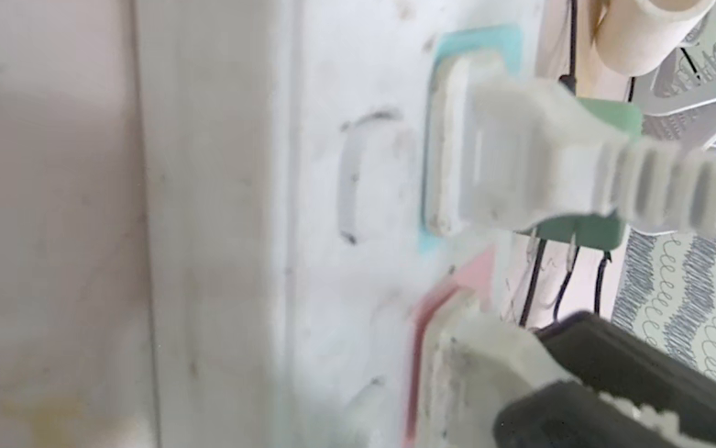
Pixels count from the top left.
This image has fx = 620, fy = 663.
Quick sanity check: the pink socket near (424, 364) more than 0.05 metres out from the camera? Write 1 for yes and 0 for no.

1

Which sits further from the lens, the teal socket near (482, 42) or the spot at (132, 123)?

the teal socket near (482, 42)

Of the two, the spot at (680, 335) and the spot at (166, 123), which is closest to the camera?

the spot at (166, 123)

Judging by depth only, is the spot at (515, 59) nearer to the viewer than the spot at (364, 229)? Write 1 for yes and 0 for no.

0

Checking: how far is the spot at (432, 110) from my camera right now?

0.092 metres

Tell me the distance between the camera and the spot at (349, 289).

0.087 metres

